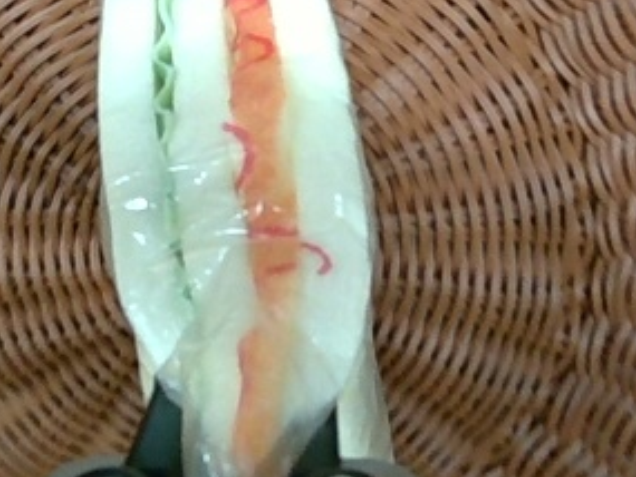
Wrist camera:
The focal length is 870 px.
closer to camera: the point at x=271, y=203 or the point at x=1, y=281?
Answer: The point at x=271, y=203, it seems.
Is the point at x=324, y=359 in excess of 40 centimeters from the lens?
Answer: No.
Depth of the point at x=204, y=422 from the viewer? Report lengths in cm.
Answer: About 13.9 centimeters.
Tell me the distance between the camera and the point at x=135, y=449. Report lengths in cm.
Answer: The point at x=135, y=449 sits about 13.6 centimeters away.
How far back from the lens is the point at x=119, y=88? Report lengths in cm.
Answer: About 17.4 centimeters from the camera.
